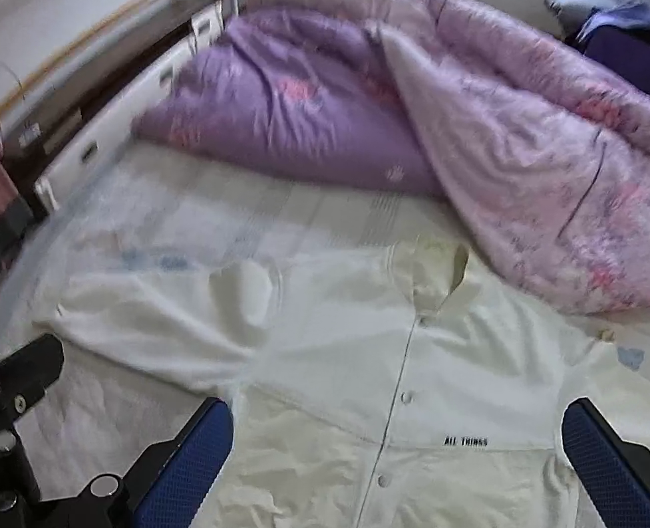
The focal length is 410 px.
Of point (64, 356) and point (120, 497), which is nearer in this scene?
point (120, 497)

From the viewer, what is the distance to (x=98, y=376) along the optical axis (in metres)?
0.636

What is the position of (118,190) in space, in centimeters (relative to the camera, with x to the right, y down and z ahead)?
(-49.6, -17.5, 87.3)

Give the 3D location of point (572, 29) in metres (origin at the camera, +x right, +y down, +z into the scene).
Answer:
(1.183, -1.224, 1.537)

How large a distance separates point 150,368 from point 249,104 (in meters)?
0.601

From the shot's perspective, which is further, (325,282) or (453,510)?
(325,282)

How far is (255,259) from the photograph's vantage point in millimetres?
770

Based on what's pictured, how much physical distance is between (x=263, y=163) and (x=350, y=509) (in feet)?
2.198

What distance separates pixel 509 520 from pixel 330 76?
3.234 ft

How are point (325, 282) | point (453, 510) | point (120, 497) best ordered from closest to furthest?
point (120, 497) < point (453, 510) < point (325, 282)

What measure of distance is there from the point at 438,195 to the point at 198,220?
495 mm

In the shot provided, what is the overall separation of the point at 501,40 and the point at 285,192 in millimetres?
683

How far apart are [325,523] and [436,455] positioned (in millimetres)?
203

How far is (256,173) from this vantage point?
88.7cm

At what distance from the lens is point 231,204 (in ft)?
2.773

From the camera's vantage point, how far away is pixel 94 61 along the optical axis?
147.9 cm

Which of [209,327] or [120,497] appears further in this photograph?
[209,327]

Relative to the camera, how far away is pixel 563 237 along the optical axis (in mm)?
660

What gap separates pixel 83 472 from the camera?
1.803ft

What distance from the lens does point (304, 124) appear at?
2.781ft

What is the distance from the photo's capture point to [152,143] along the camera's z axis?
3.123 ft

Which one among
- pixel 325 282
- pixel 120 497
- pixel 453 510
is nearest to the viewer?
pixel 120 497

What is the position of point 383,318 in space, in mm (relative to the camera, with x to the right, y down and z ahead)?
(101, 94, 702)
